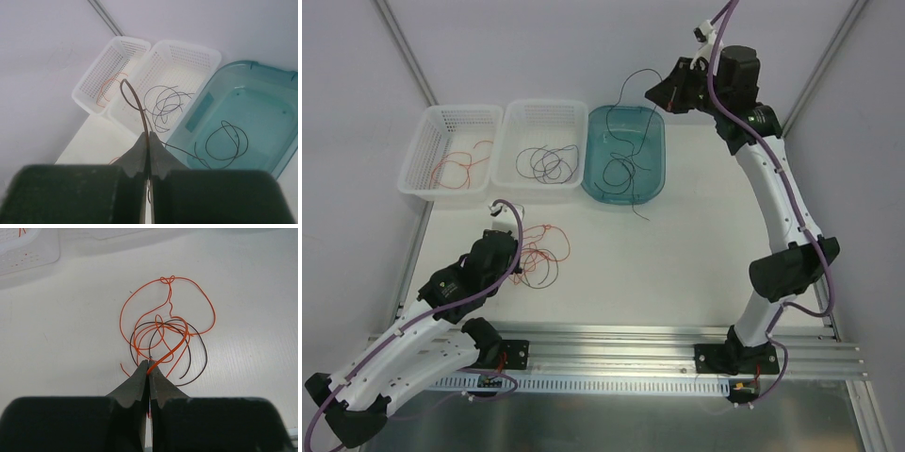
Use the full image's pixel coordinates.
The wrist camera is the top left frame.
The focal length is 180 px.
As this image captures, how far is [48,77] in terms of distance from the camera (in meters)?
0.716

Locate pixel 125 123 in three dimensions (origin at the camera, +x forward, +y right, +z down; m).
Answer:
(0.641, -0.085, 0.030)

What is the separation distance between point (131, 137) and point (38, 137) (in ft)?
1.414

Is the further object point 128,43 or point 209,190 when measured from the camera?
point 128,43

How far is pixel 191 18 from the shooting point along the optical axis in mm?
483

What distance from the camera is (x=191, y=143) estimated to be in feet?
1.801

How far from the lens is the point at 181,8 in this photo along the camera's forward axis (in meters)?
0.475

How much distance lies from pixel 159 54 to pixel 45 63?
0.438 meters

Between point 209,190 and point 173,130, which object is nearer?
point 209,190

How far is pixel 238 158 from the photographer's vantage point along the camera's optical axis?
474 millimetres

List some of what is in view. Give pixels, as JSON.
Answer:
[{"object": "black wire", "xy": [135, 101]}]

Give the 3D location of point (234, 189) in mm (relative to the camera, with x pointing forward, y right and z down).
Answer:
(31, 15, 13)

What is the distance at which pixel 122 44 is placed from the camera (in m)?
0.832

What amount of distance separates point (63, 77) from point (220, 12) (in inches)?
24.87

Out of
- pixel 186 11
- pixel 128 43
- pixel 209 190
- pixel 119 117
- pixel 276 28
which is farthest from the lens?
pixel 128 43

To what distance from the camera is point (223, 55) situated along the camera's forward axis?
53.3cm

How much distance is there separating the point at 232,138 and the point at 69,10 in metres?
0.717

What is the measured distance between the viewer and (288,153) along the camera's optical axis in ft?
1.202
